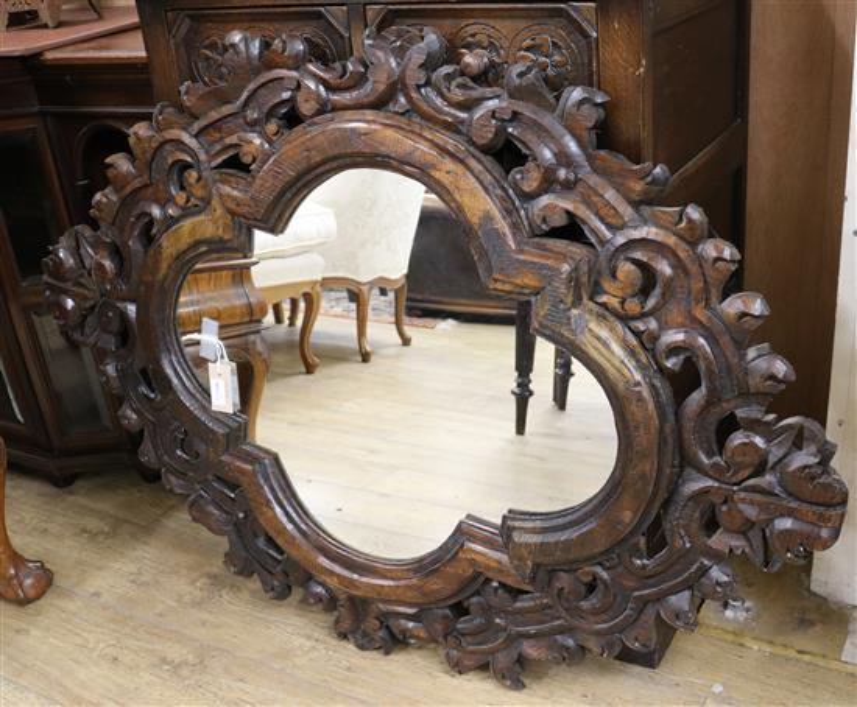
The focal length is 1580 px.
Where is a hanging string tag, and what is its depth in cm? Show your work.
Pixel: (220, 374)
Opposite edges: (212, 320), (232, 411)
Size in the image = √((232 - 212)² + (411 - 320)²) = 93 px
True size ≈ 13.9 cm
Distance = focal length · true size / size in the image = 1580 · 13.9 / 93 = 236.2 cm
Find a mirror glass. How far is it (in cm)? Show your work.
Pixel: (396, 369)
Opposite edges: (256, 248), (555, 510)
Size in the image = √((555 - 256)² + (510 - 248)²) = 398 px
True size ≈ 59.3 cm
Distance = focal length · true size / size in the image = 1580 · 59.3 / 398 = 235.4 cm
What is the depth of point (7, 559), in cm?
253.3
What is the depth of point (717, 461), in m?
1.99
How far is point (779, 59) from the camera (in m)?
2.36
